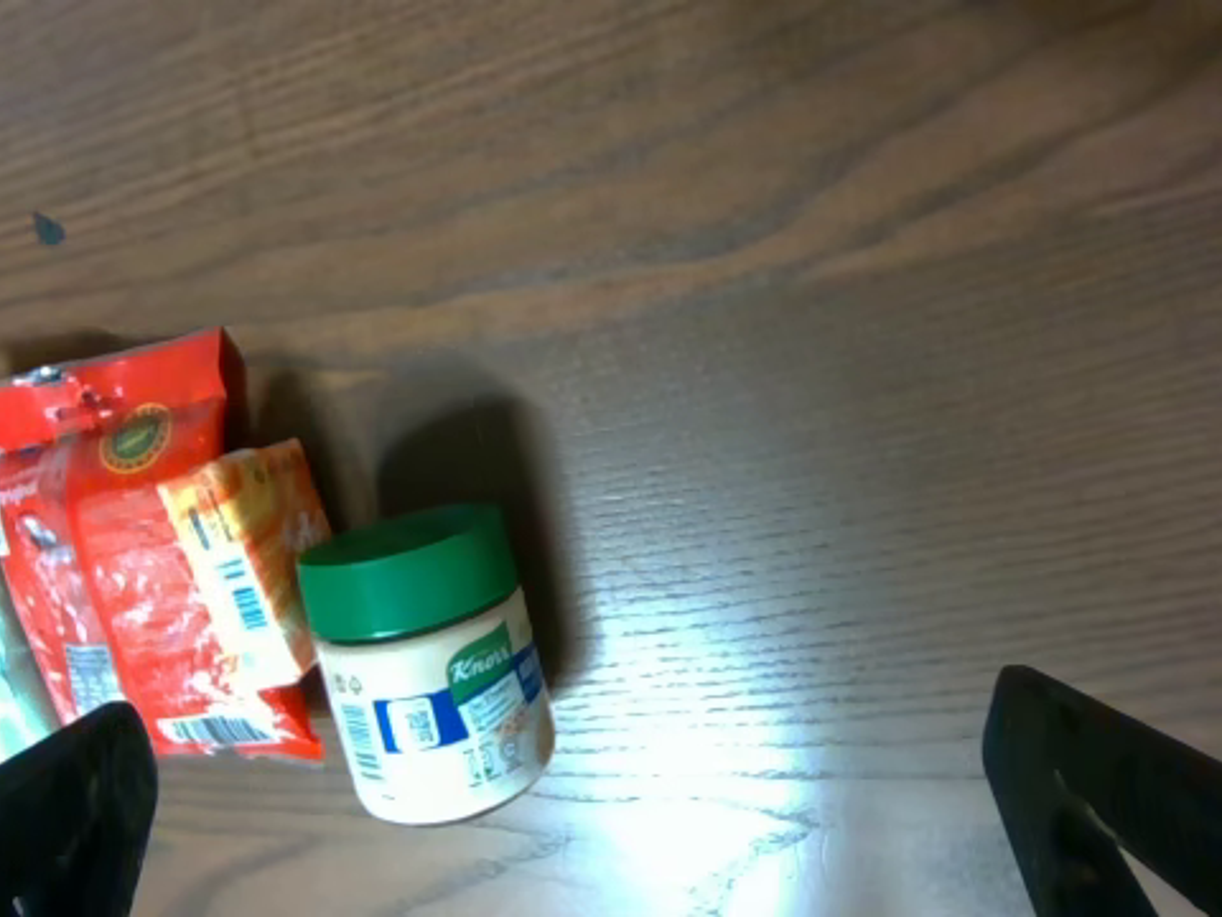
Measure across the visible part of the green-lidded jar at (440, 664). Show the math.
Real span ≈ 6.3 cm
Edge pixels: (329, 692), (534, 641)
Span in pixels = sqrt((534 - 329)^2 + (692 - 641)^2) = 211 px
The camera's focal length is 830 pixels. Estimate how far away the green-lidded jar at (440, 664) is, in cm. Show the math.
Depth = focal length * real span / span in pixels = 830 * 6.3 / 211 = 24.8 cm
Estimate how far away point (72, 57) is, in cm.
29.5
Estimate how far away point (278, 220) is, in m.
0.286
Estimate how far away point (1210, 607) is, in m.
0.232
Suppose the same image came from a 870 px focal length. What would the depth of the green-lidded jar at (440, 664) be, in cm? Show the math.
Depth = focal length * real span / span in pixels = 870 * 6.3 / 211 = 26.0 cm
